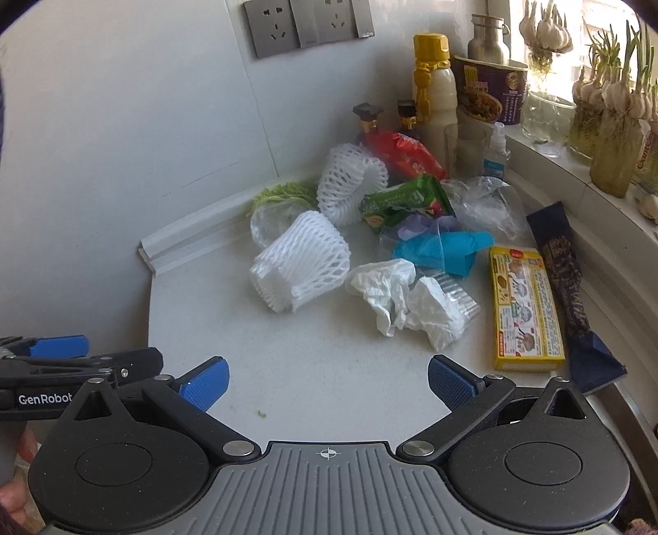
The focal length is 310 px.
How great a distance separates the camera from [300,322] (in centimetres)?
33.3

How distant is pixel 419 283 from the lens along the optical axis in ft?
0.92

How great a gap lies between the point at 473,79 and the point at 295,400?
1.573 ft

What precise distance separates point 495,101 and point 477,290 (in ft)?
0.94

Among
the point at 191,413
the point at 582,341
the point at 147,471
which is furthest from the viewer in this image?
the point at 582,341

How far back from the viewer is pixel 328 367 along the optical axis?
0.950 ft

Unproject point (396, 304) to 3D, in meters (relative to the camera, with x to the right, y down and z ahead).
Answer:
(0.062, 0.018, 0.294)

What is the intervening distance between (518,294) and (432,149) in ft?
0.80

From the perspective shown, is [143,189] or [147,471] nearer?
[147,471]

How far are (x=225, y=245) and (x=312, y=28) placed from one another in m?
0.35

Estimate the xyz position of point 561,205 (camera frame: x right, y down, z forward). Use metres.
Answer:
(0.285, -0.101, 0.290)

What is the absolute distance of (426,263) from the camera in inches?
11.88

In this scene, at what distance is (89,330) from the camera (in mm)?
488

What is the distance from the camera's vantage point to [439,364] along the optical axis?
11.5 centimetres

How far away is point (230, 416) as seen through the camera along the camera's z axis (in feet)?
0.88

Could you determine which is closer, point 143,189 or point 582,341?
point 582,341

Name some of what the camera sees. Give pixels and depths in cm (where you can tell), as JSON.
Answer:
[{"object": "dark wrapper", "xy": [566, 283], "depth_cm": 26.2}, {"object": "purple noodle cup", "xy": [489, 88], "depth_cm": 32.8}, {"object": "yellow box", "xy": [524, 302], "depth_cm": 26.3}, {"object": "blue bag", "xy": [440, 249], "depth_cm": 29.5}, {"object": "white counter", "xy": [329, 370], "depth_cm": 28.7}, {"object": "white foam net", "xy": [302, 261]}]

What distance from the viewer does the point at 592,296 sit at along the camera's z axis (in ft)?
0.88
